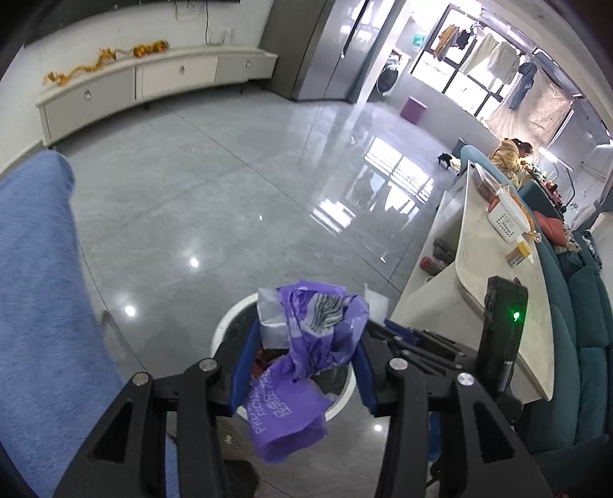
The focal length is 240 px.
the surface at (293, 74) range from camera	148.6 centimetres
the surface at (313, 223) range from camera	91.0 centimetres
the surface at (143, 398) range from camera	5.2 centimetres
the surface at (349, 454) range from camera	47.6 centimetres
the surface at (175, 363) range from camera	49.3 centimetres
